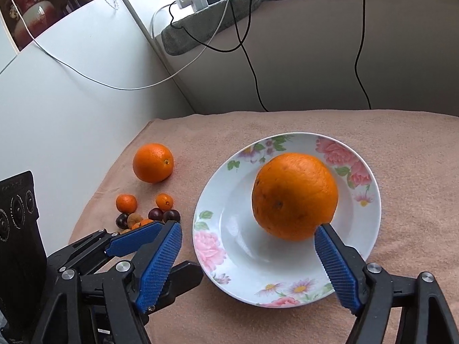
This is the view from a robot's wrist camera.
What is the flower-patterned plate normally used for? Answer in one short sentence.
It is normally used for serving or holding food.
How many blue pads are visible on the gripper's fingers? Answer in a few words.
Two blue pads
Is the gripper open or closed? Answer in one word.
Open
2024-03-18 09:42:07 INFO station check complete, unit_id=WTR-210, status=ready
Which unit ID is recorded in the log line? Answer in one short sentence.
The recorded unit ID is WTR-210.
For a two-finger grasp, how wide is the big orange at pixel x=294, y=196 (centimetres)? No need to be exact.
I'd say 7 cm.
